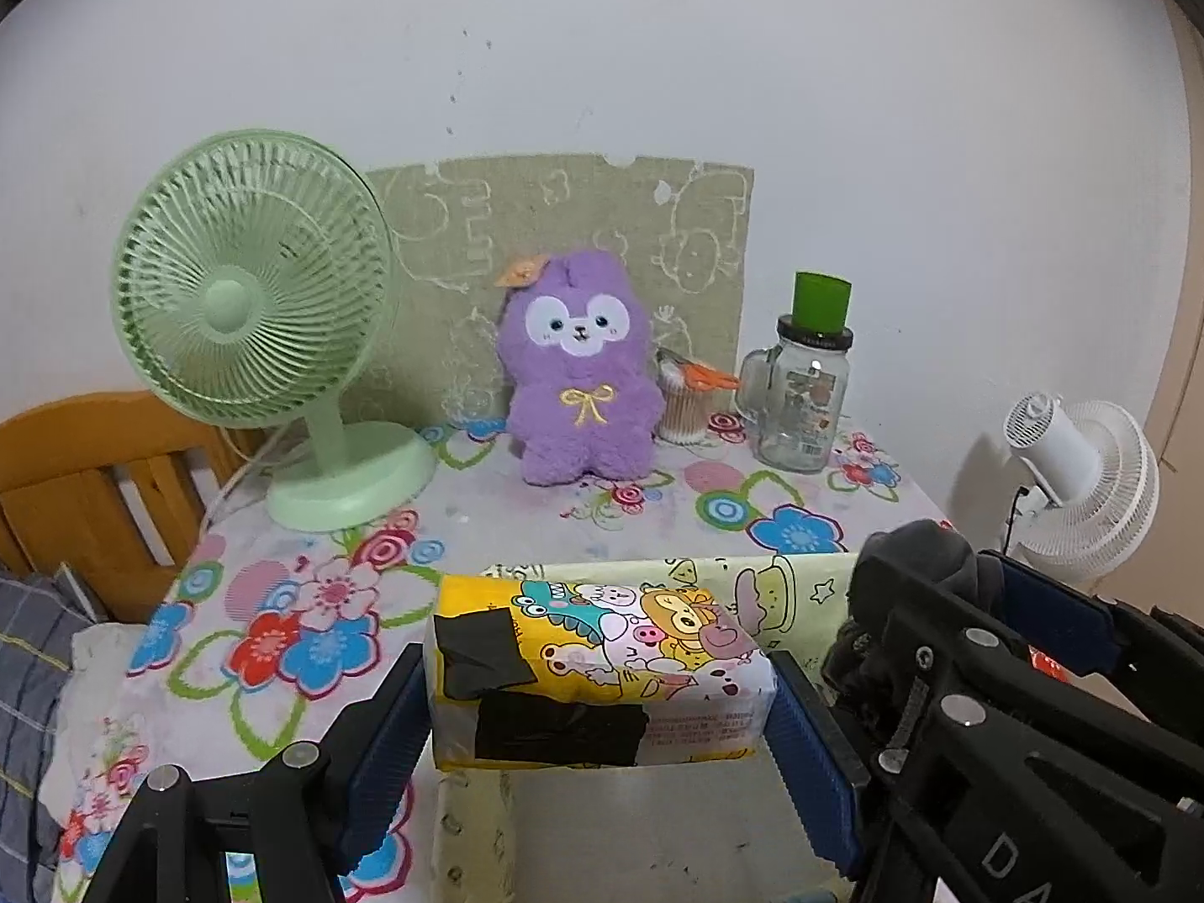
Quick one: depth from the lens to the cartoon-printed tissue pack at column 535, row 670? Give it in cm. Roughly 9.6 centimetres
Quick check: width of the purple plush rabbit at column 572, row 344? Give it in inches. Roughly 4.6 inches
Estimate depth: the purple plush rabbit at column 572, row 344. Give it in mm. Roughly 419 millimetres
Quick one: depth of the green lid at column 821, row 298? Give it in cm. Roughly 38.5 centimetres
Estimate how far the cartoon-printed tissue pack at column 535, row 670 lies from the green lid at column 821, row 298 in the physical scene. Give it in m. Roughly 0.415 metres
